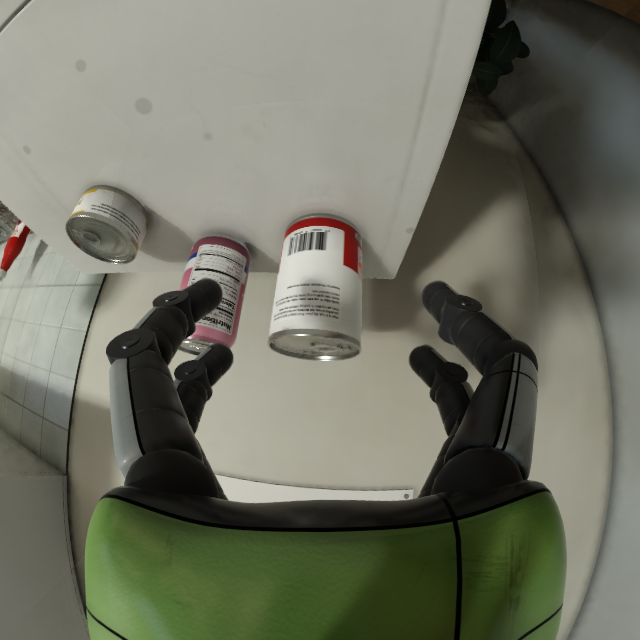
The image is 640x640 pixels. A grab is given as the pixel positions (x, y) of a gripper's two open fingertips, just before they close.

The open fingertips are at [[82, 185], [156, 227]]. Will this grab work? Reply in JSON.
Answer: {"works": true}

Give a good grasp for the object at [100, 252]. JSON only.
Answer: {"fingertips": [[80, 187], [153, 228]]}

